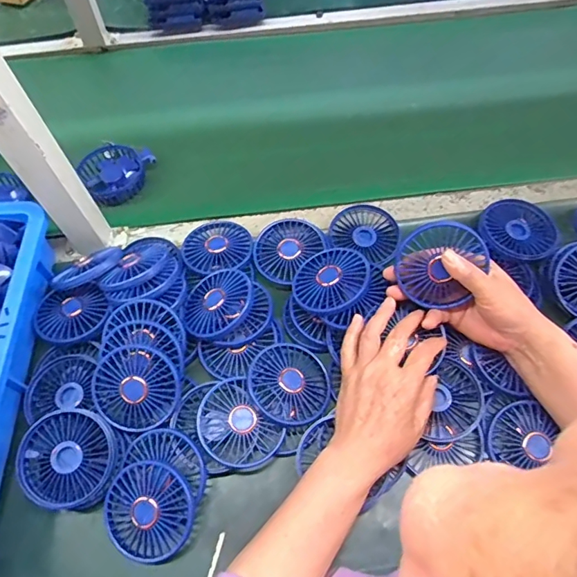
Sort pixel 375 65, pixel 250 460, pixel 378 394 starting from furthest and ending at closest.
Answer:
pixel 375 65 > pixel 250 460 > pixel 378 394

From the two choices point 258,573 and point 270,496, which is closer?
point 258,573

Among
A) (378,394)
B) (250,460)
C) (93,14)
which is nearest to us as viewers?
(378,394)

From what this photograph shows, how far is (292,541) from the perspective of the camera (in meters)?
0.396

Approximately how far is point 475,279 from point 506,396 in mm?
139

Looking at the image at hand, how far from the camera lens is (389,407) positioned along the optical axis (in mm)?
428

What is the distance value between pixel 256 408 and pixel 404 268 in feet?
0.663

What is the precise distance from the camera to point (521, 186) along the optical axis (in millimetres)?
625

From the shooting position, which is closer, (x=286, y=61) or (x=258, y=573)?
(x=258, y=573)

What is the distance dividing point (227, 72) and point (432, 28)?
38.9cm

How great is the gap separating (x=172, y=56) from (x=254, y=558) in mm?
865

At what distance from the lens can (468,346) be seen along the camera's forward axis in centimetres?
50.5

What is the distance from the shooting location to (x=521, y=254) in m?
0.556

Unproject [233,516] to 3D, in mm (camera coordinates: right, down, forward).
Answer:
(-53, 220, 462)

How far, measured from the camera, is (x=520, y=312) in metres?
0.445

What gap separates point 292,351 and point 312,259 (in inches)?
4.20

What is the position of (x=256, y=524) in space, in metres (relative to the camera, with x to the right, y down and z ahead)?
(-0.031, 0.226, 0.459)

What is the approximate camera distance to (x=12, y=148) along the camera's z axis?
45.4 cm

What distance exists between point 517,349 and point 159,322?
0.360 metres

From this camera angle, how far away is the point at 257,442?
19.17 inches

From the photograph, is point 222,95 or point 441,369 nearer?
point 441,369

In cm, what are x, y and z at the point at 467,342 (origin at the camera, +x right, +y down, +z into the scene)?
(18.8, 5.6, 50.3)

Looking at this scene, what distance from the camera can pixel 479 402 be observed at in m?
0.488
